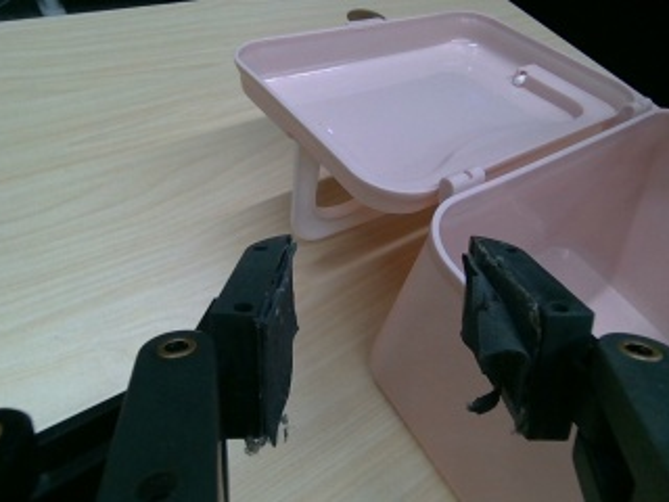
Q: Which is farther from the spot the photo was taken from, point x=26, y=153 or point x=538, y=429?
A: Point x=26, y=153.
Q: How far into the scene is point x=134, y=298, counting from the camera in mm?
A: Roughly 271 millimetres.
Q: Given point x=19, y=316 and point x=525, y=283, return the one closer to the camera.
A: Point x=525, y=283.
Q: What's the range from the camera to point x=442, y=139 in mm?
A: Roughly 264 millimetres.
